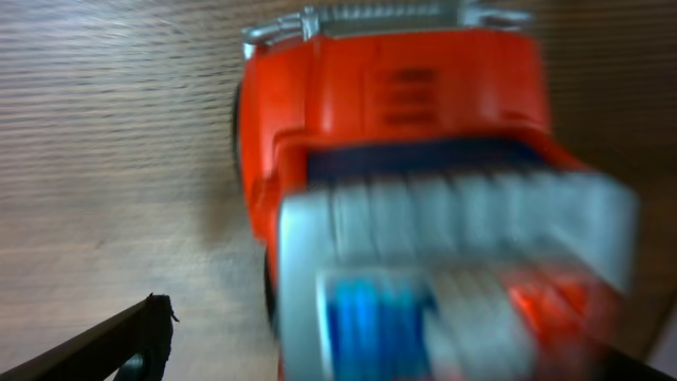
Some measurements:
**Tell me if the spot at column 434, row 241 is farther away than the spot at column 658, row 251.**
Nope

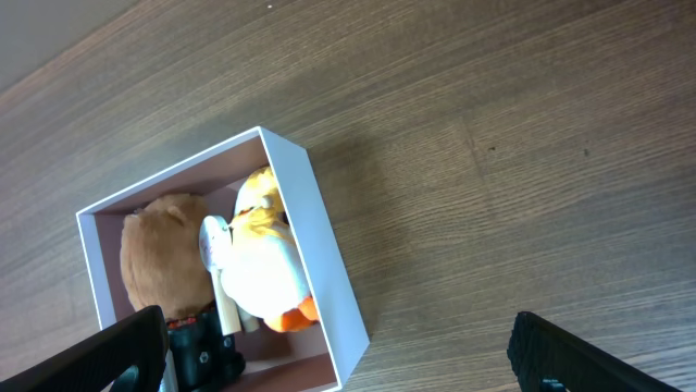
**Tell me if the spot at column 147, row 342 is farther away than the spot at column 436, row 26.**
Nope

